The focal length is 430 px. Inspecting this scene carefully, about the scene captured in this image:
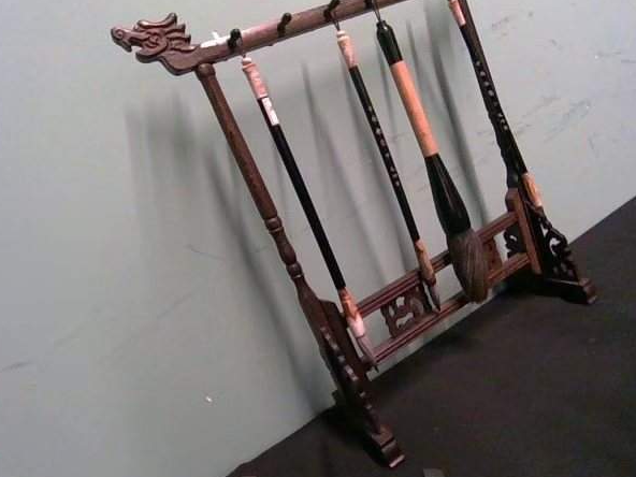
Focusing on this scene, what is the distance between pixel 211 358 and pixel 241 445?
3.35 inches

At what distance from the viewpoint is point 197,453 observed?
0.382 metres

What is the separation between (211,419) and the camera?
1.275 ft

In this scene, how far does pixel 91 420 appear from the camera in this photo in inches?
14.73

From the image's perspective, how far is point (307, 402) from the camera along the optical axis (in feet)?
1.361

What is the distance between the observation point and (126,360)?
0.373m

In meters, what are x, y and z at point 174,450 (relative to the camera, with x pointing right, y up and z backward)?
(-0.126, -0.187, -0.379)

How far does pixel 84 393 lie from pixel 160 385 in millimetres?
62

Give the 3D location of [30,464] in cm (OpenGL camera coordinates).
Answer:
(-24.1, -19.0, -36.4)

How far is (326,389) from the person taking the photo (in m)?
0.419

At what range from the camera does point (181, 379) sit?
386mm

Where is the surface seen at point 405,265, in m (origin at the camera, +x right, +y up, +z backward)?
(0.091, -0.028, -0.438)

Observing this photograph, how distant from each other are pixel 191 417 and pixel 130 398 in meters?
0.056

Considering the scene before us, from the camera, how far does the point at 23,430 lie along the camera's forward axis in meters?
0.365

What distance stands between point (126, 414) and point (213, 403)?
0.074 metres

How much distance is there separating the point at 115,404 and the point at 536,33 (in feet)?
1.921

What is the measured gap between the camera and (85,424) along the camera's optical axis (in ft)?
1.223
